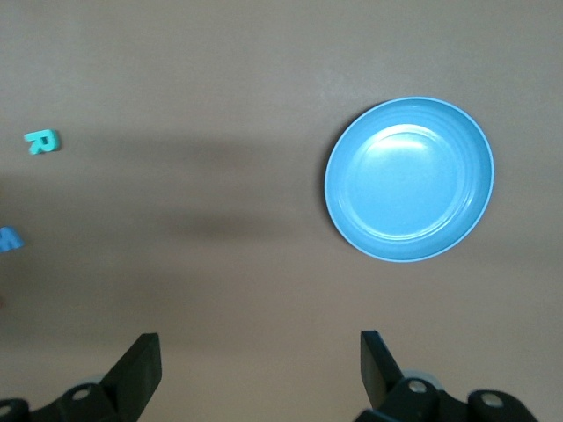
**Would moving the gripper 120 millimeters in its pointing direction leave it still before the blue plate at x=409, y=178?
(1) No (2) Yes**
2

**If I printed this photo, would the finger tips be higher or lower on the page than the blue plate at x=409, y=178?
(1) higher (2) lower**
2

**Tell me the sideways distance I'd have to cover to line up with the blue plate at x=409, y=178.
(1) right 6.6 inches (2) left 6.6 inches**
1

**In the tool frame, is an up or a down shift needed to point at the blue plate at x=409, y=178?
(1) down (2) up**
2

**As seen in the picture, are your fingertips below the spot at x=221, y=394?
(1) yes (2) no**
2

